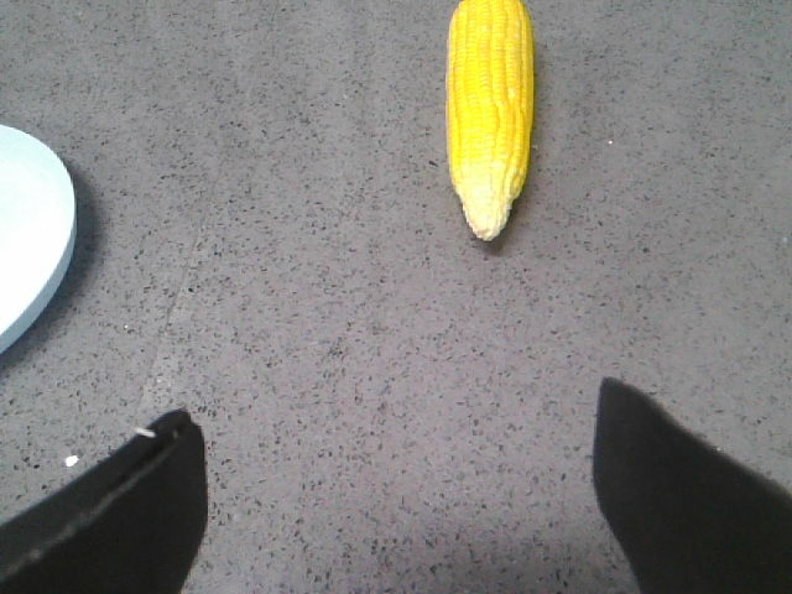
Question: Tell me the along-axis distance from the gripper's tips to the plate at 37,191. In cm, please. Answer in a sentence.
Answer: Only counting the approach direction, the plate at 37,191 is forward of the fingertip plane by 23.8 cm.

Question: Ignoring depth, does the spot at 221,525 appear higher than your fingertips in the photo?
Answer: No.

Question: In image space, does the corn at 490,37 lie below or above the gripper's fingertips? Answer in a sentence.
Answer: In the picture, the corn at 490,37 is above the gripper's fingertips.

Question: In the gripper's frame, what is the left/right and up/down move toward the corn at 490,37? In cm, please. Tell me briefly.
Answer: Move the gripper 5.2 cm right and 7.9 cm up.

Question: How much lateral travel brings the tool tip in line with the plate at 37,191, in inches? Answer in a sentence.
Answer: The left/right displacement of the plate at 37,191 relative to the tool tip is 7.9 in left.

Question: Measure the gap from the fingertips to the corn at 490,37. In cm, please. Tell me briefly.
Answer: The corn at 490,37 lies roughly 29.8 cm from the fingertips.

